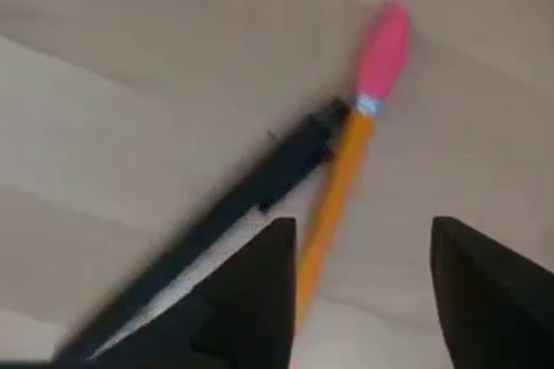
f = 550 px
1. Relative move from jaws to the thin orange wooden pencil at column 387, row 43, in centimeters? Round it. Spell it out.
one centimetre to the right / three centimetres up / six centimetres forward
